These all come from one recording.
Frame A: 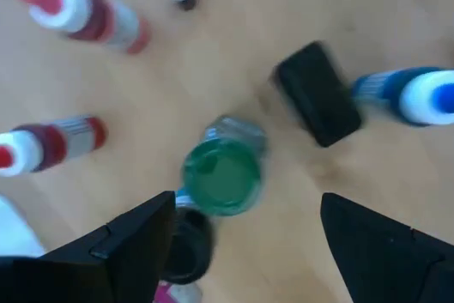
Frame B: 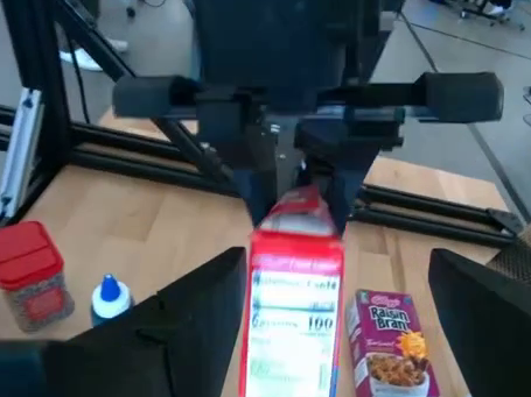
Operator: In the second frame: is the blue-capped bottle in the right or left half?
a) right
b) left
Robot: b
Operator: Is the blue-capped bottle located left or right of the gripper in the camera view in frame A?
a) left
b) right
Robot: b
